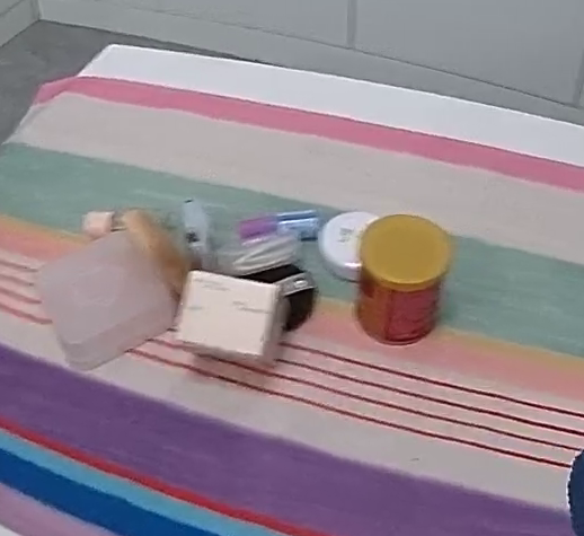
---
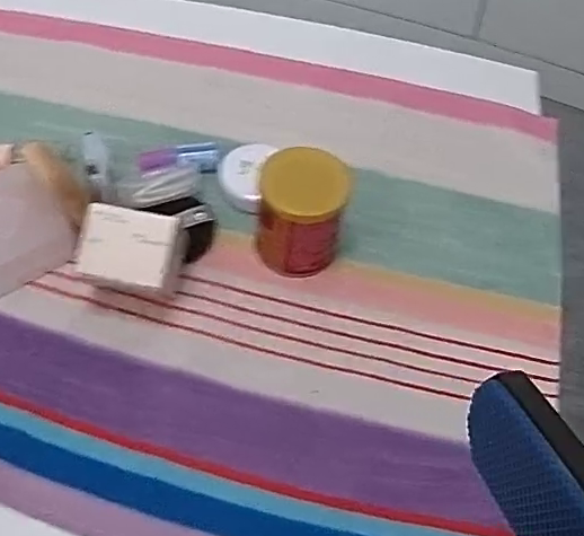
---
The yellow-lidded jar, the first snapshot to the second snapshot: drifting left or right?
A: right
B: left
B: left
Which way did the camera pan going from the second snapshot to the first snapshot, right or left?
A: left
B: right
A: left
